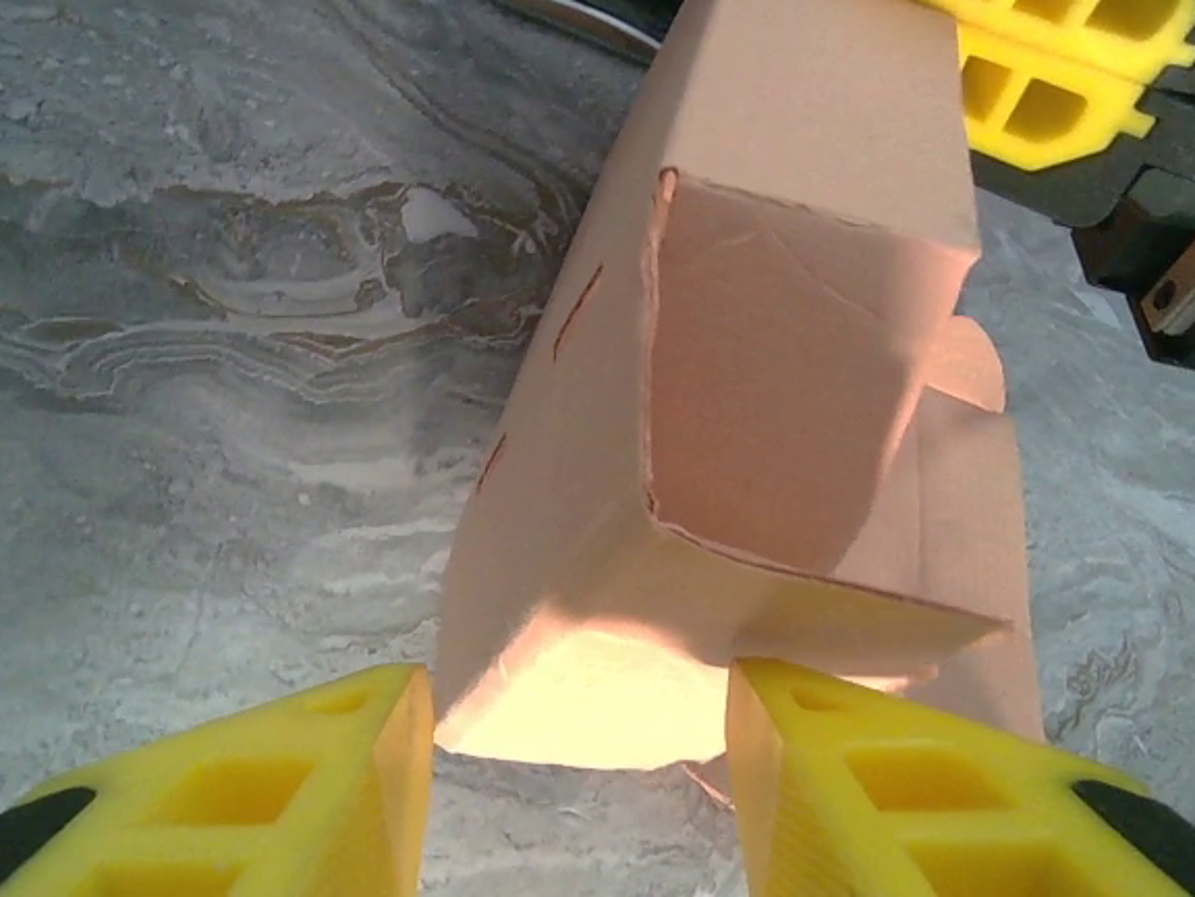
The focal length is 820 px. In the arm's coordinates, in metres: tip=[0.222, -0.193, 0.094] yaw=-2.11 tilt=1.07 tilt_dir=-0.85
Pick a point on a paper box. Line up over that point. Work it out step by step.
Paper box: pixel (803, 378)
Where the gripper would land: (463, 746)
Error right in the image: about 0.017 m
Error up in the image: about 0.036 m
Image right, in the arm's axes = (cos(yaw), sin(yaw)) = (cos(-2.11), sin(-2.11)) = (-0.513, -0.858)
Image up, in the arm's axes = (-sin(yaw), cos(yaw)) = (0.858, -0.513)
Move = error right * image right + error up * image up = 0.017 * (-0.513, -0.858) + 0.036 * (0.858, -0.513) = (0.022, -0.033) m
New position = tip + move = (0.222, -0.193) + (0.022, -0.033) = (0.244, -0.226) m
Length of the move = sqrt(0.022^2 + (-0.033)^2) = 0.040 m
Already lined up (within 0.02 m)? 0.040 >= 0.02, so no
